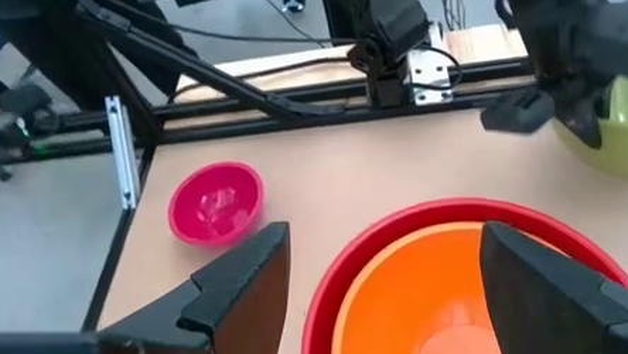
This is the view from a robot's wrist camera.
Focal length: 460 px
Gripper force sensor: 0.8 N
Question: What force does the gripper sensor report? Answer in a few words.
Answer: 0.8 N

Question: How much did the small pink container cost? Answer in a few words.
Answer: Can't tell from the photo.

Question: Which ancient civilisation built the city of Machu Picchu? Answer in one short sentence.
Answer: Machu Picchu was built by the Inca civilisation.

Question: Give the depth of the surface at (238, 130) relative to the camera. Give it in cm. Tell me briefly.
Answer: Looks like 71cm.

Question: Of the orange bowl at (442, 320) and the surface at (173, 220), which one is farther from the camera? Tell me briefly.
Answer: The surface at (173, 220) is the farther one.

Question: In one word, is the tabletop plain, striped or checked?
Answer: Plain

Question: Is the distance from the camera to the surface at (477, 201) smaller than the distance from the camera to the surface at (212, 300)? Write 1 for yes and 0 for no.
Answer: 0

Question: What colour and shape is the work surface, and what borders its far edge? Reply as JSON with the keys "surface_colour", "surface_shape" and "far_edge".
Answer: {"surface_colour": "light tan", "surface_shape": "flat", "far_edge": "black metal rails"}

